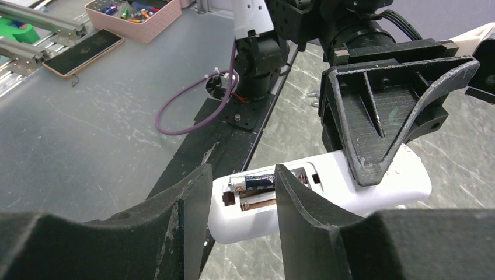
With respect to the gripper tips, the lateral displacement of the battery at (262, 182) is 1.2 cm right.
